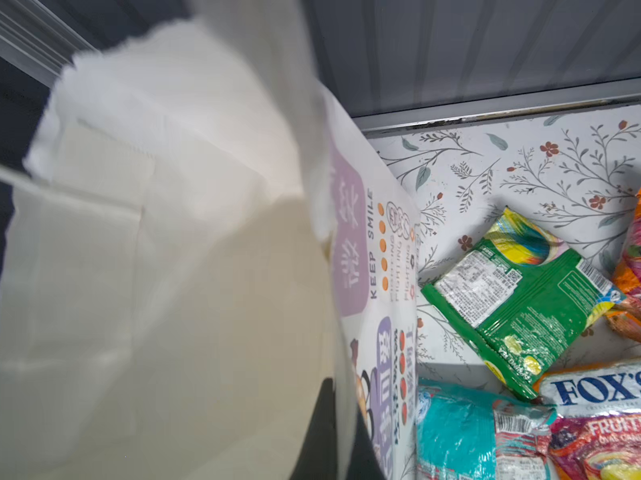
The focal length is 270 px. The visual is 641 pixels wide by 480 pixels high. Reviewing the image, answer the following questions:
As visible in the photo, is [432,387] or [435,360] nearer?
[432,387]

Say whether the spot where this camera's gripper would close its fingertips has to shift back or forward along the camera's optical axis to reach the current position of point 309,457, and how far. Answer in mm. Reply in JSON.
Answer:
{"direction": "back", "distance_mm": 32}

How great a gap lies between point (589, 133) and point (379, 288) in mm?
351

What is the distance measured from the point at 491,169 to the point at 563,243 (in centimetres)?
11.1

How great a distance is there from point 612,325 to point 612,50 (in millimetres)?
284

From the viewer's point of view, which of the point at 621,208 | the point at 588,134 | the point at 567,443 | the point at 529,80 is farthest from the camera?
the point at 529,80

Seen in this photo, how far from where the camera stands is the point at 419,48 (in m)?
0.295

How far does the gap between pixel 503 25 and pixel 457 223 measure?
19.6 centimetres

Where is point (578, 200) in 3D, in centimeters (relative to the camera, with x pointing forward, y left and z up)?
(29.1, -29.5, 4.3)

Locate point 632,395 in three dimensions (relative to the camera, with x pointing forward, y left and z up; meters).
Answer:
(0.219, -0.272, -0.127)

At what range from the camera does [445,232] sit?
323 millimetres

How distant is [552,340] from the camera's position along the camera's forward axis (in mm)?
248

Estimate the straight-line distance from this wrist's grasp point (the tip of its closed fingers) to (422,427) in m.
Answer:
0.235

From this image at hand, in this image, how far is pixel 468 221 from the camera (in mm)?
318

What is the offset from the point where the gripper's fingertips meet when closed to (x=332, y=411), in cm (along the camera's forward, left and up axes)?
(-1.8, 0.1, 0.6)

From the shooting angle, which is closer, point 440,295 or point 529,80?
point 440,295

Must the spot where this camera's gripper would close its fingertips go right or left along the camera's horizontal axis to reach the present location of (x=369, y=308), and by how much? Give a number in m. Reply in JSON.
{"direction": "right", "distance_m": 0.021}

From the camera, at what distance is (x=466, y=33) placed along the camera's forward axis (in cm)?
27.5

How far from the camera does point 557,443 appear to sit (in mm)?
237

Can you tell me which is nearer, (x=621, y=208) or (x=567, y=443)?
(x=567, y=443)

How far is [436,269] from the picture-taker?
0.318 m

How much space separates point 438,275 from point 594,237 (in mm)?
171

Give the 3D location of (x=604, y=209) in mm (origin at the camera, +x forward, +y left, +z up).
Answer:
(282, -318, 32)

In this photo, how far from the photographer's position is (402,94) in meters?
0.364

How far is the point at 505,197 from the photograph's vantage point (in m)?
0.312

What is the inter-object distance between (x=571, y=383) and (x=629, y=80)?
0.347 m

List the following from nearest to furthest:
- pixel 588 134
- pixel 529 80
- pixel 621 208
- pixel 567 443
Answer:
1. pixel 567 443
2. pixel 621 208
3. pixel 588 134
4. pixel 529 80
